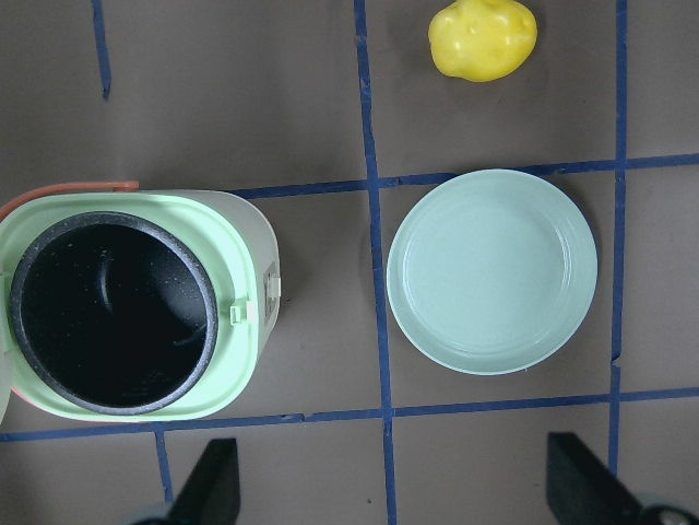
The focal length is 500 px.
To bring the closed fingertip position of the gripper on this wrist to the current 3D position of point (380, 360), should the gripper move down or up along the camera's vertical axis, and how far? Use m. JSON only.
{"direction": "down", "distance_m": 0.045}

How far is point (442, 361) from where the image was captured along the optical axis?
1.640 feet

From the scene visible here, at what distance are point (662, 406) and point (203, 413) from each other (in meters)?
0.47

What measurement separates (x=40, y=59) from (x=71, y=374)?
1.002 ft

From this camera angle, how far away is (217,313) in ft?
1.12

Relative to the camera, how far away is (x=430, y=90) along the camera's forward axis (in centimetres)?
47.4

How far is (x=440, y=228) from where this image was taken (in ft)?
1.59

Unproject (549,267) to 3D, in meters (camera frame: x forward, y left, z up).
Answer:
(0.493, -0.189, -0.008)

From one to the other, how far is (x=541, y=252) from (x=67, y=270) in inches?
16.36

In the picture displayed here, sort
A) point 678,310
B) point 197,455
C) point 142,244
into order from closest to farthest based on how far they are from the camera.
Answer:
point 142,244 < point 678,310 < point 197,455

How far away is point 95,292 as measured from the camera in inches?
16.97

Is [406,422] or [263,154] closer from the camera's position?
[263,154]

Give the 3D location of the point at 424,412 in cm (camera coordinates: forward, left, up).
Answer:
(53.4, -7.2, -16.3)

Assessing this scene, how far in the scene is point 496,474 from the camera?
54.7 cm

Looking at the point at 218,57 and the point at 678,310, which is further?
the point at 678,310

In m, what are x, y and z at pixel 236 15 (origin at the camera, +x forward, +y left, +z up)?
(0.465, 0.110, 0.224)

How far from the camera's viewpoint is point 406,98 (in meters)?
0.48

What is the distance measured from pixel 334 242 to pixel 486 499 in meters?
0.33

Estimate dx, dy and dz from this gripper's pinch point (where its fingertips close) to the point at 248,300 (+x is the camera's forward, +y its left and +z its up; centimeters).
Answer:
(18.8, 8.5, 3.2)

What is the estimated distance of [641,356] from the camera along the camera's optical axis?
1.704ft

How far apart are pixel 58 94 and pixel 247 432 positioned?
387 millimetres

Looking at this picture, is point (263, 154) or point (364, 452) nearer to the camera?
point (263, 154)

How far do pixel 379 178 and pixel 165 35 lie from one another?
0.24 m

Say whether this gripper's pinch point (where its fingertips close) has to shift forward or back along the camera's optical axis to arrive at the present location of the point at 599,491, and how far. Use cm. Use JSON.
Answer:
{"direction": "back", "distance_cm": 4.3}

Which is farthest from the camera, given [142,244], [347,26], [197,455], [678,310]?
[197,455]

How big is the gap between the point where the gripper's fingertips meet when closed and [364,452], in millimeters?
412

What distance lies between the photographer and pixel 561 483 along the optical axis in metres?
0.14
